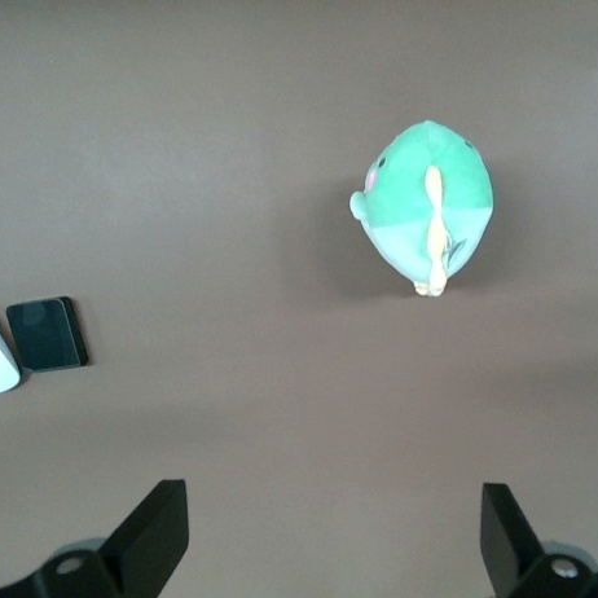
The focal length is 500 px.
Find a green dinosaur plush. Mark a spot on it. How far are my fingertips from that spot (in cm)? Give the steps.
Where the fingertips would meet: pixel (339, 495), depth: about 16.4 cm
Green dinosaur plush: pixel (425, 203), depth: about 37.4 cm
Forward = object depth - fingertip depth = 37.4 - 16.4 = 21.0 cm
Right of the fingertips: about 5.0 cm
Down from the fingertips: about -14.1 cm
Straight-line distance = sqrt(forward^2 + right^2 + down^2) = sqrt(21.0^2 + 5.0^2 + (-14.1)^2) = 25.8 cm
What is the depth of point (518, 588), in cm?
10.4
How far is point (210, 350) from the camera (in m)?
0.59
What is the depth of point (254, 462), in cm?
62.0
